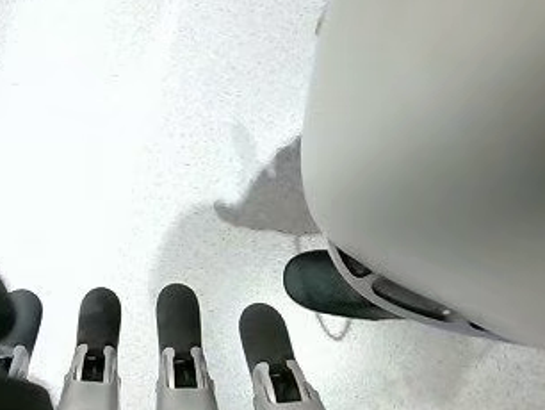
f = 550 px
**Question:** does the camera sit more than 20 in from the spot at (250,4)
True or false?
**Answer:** True

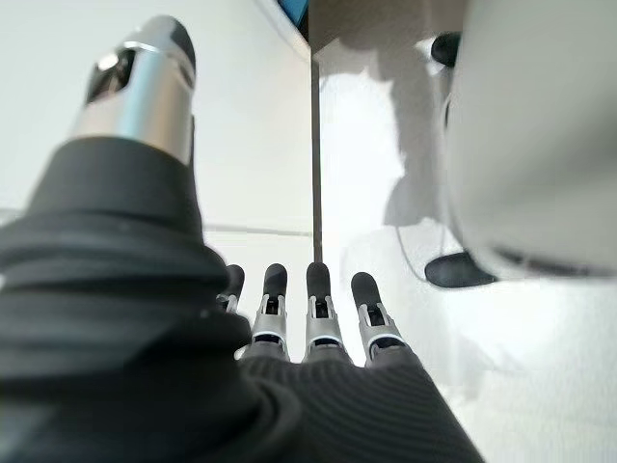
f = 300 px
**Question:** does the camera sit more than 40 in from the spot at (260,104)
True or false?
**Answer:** False

